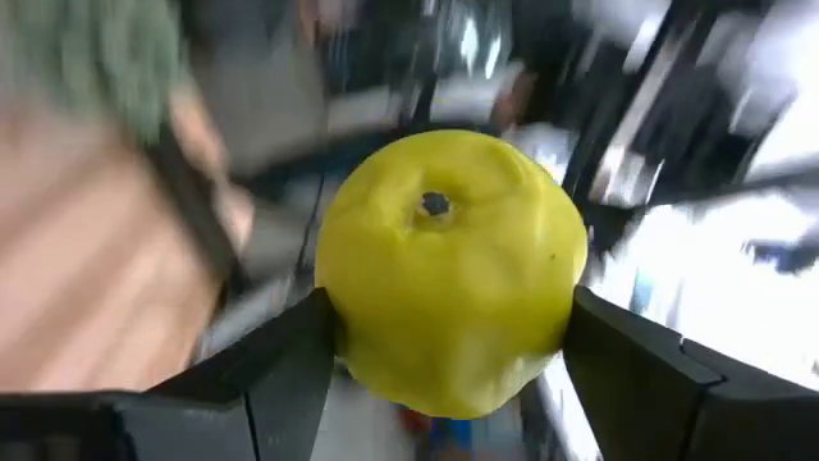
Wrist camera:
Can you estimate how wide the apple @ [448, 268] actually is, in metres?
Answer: Just about 0.061 m.
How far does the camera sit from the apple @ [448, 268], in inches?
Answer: Depth: 3.4 in.
